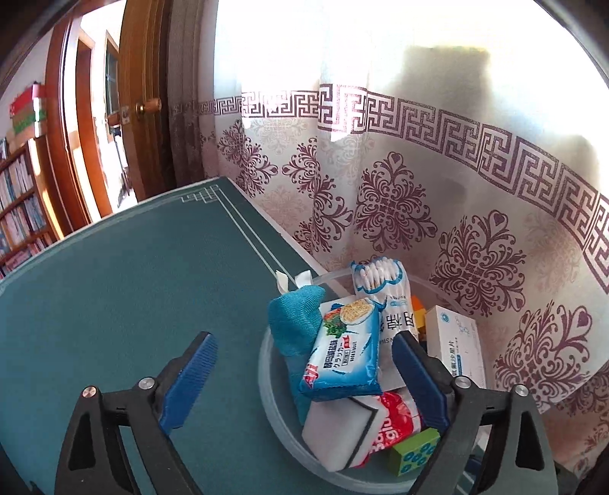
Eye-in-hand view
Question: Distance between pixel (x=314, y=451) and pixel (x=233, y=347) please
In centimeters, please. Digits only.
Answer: 12.8

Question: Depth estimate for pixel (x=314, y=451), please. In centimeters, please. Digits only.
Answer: 11.6

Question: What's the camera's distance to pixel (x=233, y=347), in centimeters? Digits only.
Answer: 21.1

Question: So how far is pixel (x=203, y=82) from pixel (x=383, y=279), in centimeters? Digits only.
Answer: 81.9

